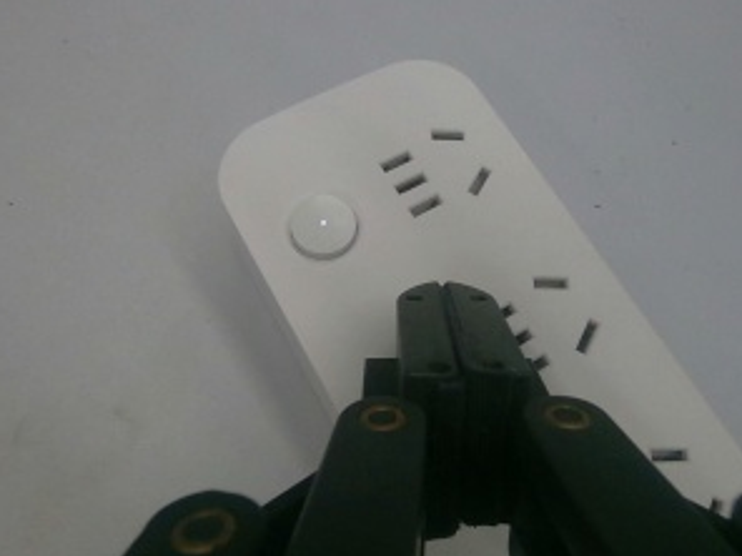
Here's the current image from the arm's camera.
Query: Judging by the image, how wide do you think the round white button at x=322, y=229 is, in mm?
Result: 14
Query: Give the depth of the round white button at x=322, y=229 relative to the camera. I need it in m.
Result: 0.12
